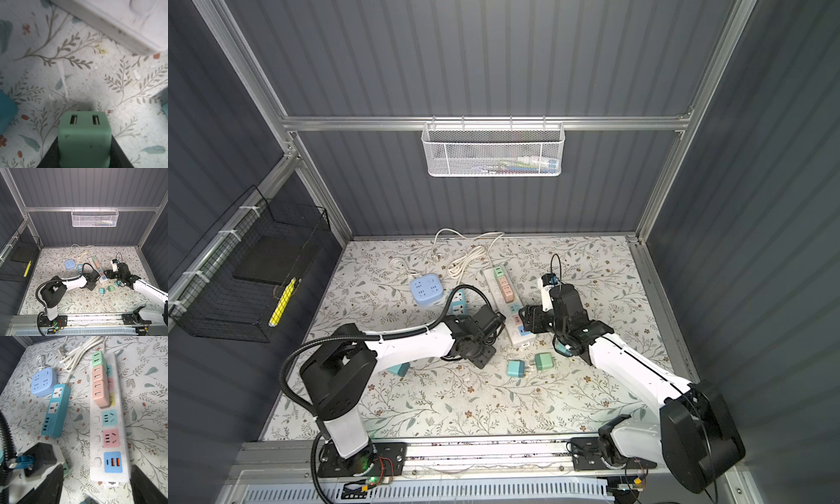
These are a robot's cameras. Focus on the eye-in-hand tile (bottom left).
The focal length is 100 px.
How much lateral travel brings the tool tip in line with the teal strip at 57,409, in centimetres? Estimate: 11.3 cm to the left.
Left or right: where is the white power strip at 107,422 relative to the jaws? I'm going with right.
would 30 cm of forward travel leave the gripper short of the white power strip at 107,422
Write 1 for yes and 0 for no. 0
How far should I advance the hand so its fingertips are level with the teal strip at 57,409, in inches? That'd be 8.1 in.
